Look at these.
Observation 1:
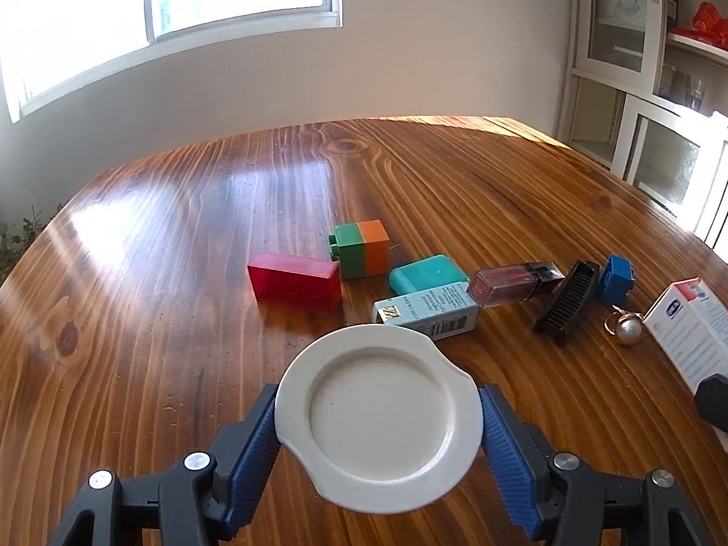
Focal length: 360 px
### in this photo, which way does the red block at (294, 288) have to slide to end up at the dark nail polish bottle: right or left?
right

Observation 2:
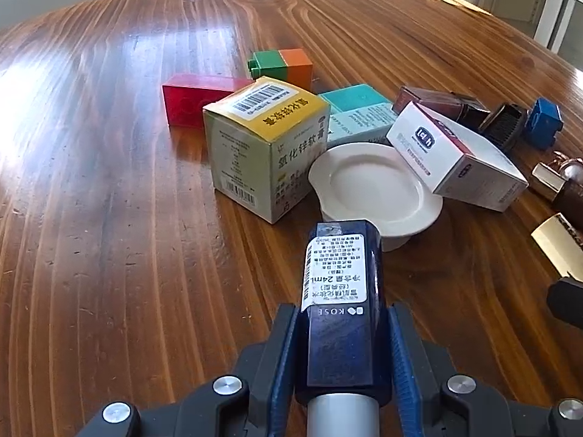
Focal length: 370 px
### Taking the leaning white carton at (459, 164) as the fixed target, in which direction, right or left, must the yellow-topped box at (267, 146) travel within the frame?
right

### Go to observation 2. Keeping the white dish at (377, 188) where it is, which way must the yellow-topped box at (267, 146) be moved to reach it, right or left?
right

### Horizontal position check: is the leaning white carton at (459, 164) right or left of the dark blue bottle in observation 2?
right

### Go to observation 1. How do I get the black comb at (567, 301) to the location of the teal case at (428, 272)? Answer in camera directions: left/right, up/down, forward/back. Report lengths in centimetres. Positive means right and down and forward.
(-10.2, -2.1, +1.8)

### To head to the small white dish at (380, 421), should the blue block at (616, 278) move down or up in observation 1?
down

